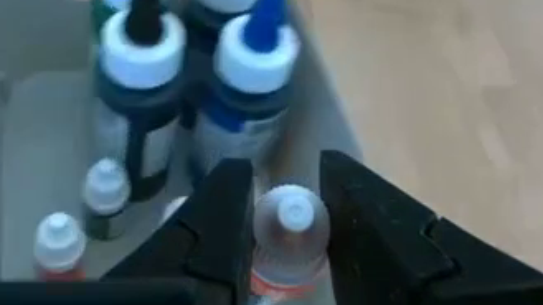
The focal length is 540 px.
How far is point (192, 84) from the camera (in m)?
0.203
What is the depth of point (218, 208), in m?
0.078
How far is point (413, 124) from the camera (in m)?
0.309
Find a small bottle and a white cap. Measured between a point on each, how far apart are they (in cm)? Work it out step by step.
Small bottle: at (60, 243), depth ≈ 18.7 cm
White cap: at (254, 71), depth ≈ 18.3 cm
Offset in the image plane ≈ 9.1 cm
Depth offset = 18.7 − 18.3 = 0.4 cm
Straight-line distance = √(offset in the image plane² + depth offset²) = √(9.1² + 0.4²) = 9.1 cm
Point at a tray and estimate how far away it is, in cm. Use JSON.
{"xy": [27, 150], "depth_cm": 25.0}
